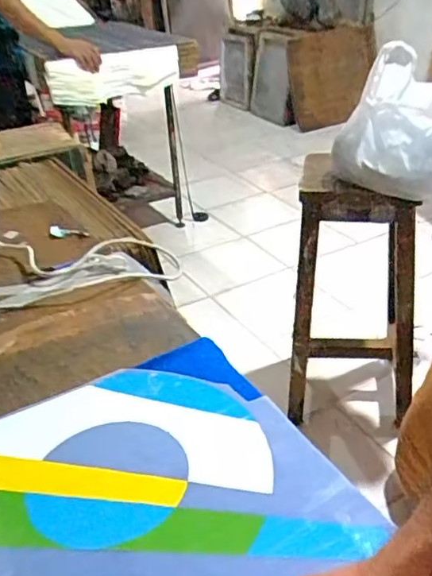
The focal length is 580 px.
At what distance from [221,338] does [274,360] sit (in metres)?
0.236

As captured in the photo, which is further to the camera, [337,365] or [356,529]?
[337,365]

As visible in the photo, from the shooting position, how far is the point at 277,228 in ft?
9.539

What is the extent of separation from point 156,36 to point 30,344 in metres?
1.979

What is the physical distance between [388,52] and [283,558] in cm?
101.3

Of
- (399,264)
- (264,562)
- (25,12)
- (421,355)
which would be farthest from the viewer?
(25,12)

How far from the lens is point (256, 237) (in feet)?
9.336

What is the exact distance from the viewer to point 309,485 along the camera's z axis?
22.13 inches

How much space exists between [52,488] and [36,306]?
0.378 meters

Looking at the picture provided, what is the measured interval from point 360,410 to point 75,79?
62.30 inches

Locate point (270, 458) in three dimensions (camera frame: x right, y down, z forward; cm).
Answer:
(5.6, 17.6, 58.8)

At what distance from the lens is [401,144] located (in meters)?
1.213

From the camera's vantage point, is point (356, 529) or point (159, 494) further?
point (159, 494)

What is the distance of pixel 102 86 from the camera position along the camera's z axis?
7.698 feet

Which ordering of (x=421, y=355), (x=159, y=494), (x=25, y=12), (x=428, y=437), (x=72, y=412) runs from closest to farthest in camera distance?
1. (x=159, y=494)
2. (x=72, y=412)
3. (x=428, y=437)
4. (x=421, y=355)
5. (x=25, y=12)

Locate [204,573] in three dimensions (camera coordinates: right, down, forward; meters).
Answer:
(-0.010, 0.249, 0.491)

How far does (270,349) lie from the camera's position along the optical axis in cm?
206.2

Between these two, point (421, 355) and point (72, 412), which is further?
point (421, 355)

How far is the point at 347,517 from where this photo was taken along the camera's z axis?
1.724ft

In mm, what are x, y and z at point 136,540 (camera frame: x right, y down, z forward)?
(-73, 234, 528)

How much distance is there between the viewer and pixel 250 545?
51.6 cm

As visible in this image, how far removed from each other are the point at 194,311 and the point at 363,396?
0.818 m

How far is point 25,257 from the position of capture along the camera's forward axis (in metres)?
1.025
